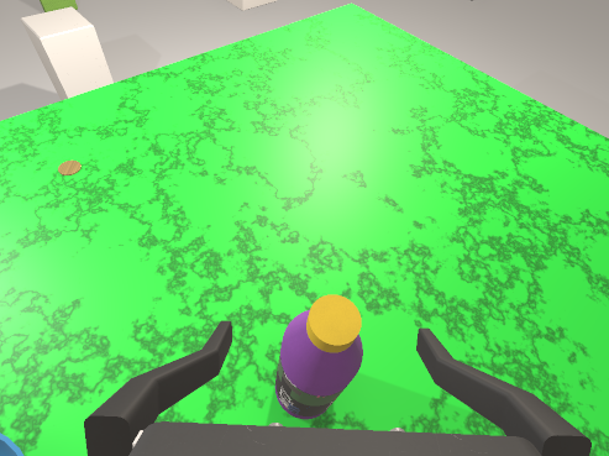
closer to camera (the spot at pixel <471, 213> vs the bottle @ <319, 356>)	the bottle @ <319, 356>
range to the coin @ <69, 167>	17.7in
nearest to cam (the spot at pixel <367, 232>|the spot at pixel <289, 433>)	the spot at pixel <289, 433>
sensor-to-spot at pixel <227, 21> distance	82.9in
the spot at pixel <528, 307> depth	15.9in
